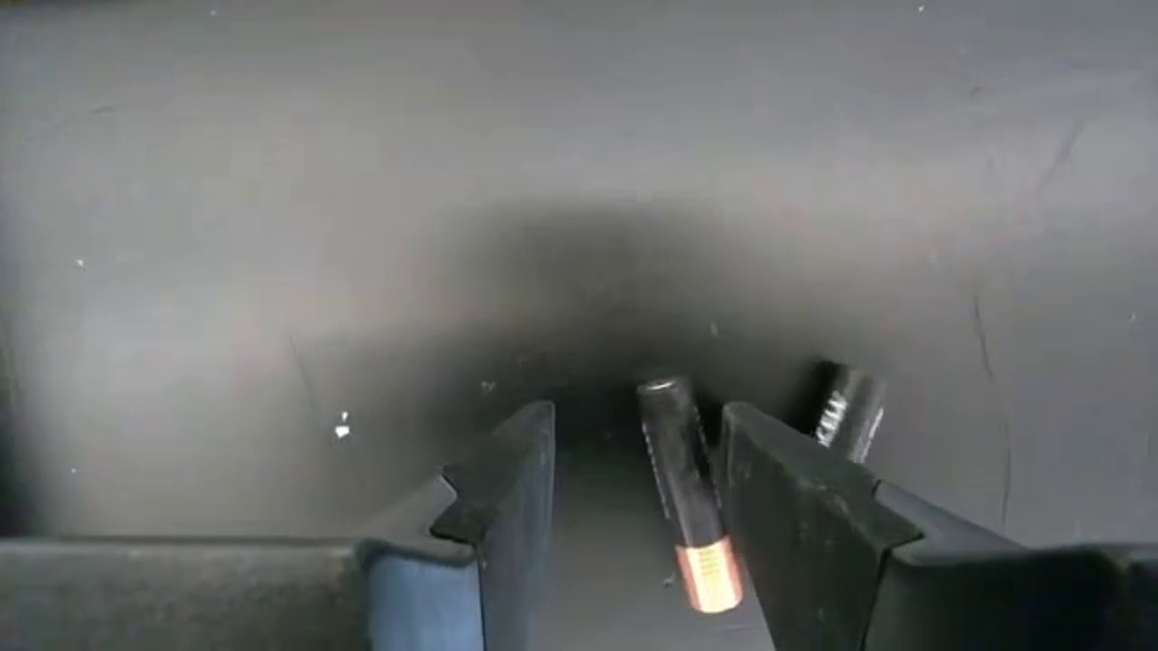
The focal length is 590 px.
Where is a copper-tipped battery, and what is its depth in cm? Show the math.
Location: (679, 492)
Opposite edges: (659, 381), (720, 611)
Span in the image = √((720 − 659)² + (611 − 381)²) = 238 px
Actual span ≈ 4.3 cm
Depth = focal length × actual span ÷ span in the image = 590 × 4.3 ÷ 238 = 10.7 cm
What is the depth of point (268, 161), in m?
0.11
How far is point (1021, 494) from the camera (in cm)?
11.4
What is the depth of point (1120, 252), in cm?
11.0
